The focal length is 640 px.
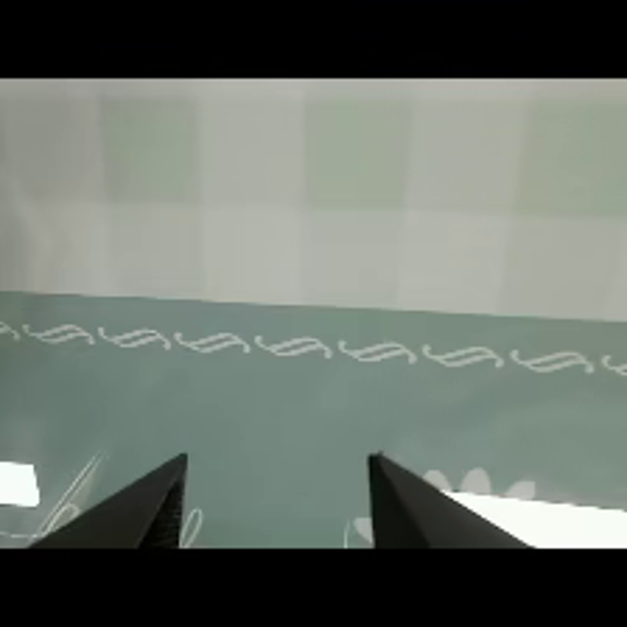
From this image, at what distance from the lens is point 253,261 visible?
27.3cm

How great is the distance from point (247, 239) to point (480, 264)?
96mm

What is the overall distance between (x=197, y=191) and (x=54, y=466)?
0.161 meters

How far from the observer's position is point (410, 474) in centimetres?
17.7

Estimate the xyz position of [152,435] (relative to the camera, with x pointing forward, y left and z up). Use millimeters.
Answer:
(313, 58, -42)

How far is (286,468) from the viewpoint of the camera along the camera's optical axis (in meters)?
0.311

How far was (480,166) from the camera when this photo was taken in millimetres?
246

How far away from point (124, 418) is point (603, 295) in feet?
0.718

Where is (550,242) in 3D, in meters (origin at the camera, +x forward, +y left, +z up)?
(0.254, -0.110, 0.042)

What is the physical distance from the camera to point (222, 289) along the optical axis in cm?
28.0

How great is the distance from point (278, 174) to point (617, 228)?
0.436 feet

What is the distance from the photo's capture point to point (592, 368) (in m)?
0.272

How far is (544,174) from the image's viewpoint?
0.245m

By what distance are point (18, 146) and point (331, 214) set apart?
13.3cm

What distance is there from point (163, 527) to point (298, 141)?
0.158 m

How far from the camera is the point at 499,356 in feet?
0.902

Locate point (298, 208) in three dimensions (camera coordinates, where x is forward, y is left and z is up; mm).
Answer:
(261, -11, 57)

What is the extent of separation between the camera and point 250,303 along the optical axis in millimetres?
280
